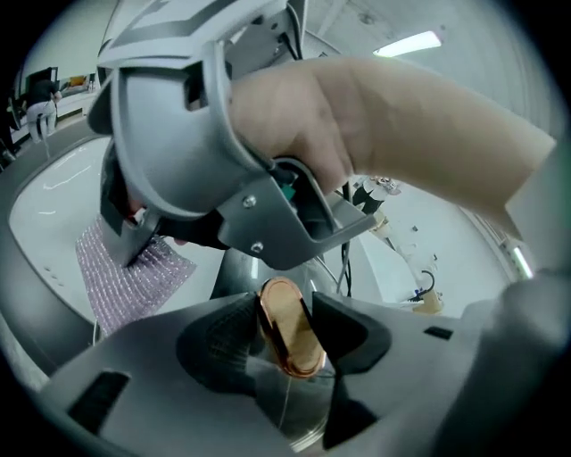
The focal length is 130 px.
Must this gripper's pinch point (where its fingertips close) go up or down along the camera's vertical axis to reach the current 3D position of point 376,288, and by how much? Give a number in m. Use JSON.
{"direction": "down", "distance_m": 0.334}

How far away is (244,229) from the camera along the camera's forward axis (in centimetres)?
7.2

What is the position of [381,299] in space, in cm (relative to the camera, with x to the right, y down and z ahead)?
(58.7, 43.6, 64.4)

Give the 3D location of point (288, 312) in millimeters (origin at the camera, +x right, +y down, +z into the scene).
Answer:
(3, 55, 77)

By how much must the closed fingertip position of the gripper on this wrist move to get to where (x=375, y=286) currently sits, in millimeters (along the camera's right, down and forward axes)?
(574, 324, 608)

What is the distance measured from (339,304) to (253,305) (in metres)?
0.046

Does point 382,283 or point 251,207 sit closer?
point 251,207

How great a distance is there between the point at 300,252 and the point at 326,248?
17 millimetres

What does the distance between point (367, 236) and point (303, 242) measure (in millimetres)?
1251

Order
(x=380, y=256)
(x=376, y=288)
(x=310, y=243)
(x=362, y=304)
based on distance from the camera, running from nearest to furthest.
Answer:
(x=362, y=304), (x=310, y=243), (x=376, y=288), (x=380, y=256)

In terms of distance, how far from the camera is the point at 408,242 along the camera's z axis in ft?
10.485

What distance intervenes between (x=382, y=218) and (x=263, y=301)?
3.438 metres

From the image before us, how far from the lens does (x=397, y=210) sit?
374.2cm

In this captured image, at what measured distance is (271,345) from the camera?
62 millimetres

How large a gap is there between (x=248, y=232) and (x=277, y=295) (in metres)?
0.052

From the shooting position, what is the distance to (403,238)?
10.877ft

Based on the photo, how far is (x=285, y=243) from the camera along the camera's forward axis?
0.254 feet

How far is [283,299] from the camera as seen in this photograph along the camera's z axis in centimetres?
9.1

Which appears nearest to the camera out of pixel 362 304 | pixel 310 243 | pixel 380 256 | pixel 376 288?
pixel 362 304

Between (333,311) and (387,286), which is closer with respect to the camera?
(333,311)

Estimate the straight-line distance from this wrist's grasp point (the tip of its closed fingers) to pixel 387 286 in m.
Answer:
1.023

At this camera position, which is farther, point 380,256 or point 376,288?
point 380,256

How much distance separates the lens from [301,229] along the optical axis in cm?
7.5

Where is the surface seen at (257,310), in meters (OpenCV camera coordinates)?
(-0.015, 0.048, 0.070)

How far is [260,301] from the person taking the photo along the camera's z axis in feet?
0.229

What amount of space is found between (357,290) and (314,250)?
99.4 centimetres

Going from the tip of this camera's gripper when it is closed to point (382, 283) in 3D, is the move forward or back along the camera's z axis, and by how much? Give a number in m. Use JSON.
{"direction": "forward", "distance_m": 0.630}
